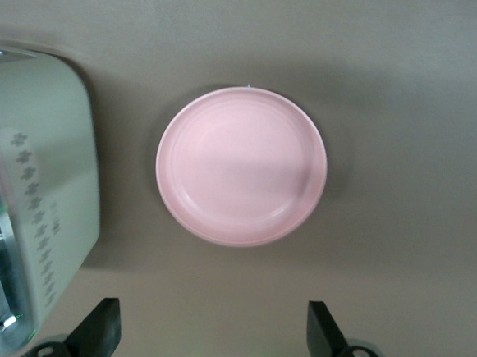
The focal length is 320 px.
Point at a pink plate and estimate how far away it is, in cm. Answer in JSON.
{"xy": [241, 157], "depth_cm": 38.0}
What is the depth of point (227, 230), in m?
0.42
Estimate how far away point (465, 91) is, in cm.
34.7
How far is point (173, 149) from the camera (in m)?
0.37
